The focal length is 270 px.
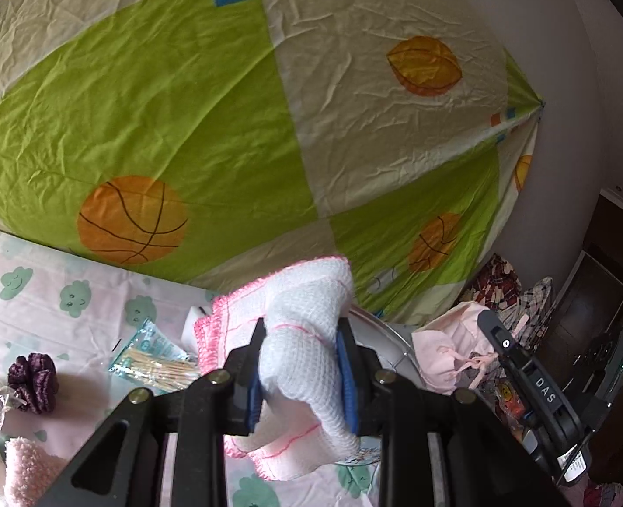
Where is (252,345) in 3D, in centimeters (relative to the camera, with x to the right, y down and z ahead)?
(-2.2, 3.5, 9.7)

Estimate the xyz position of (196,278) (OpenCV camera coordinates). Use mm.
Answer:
(-176, 37, 381)

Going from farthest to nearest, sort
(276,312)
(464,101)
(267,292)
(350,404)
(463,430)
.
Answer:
(464,101) → (267,292) → (276,312) → (350,404) → (463,430)

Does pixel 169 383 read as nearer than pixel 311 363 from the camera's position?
No

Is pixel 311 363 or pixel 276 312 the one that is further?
pixel 276 312

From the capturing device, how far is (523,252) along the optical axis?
34.45 inches

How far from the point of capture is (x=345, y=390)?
8.2cm

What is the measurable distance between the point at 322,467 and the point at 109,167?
0.395 metres

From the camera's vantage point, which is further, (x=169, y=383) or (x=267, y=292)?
(x=169, y=383)

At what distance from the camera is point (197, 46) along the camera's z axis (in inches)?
7.48

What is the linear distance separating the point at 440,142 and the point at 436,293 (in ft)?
1.273

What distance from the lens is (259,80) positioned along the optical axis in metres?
0.238

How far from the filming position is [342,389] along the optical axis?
0.278ft

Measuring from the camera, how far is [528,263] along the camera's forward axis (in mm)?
952

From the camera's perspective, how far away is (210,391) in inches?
2.72

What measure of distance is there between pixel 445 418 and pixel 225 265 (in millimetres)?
368

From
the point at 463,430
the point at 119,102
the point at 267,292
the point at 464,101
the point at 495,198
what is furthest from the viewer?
the point at 495,198

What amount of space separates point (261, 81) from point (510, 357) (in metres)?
0.349

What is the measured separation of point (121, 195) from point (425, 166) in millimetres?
438

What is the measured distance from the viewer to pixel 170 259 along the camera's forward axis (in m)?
0.337

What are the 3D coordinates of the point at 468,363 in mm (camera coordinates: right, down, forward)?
(135, 92, 186)

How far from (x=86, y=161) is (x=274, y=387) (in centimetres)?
29.5

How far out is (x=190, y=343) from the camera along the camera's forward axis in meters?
0.271
